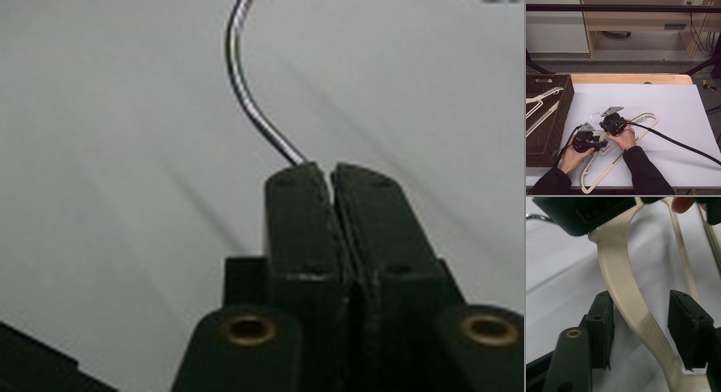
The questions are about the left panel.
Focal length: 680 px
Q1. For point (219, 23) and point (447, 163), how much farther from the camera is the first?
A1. about 2.7 cm

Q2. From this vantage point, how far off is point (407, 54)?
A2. about 17.7 cm

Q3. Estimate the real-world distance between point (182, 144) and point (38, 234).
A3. about 4.0 cm

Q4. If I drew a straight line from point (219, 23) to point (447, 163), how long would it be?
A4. about 7.3 cm

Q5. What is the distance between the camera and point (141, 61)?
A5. about 18.0 cm

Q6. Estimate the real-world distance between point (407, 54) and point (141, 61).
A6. about 7.0 cm

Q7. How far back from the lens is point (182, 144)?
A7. about 16.6 cm

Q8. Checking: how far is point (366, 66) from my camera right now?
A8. about 17.5 cm

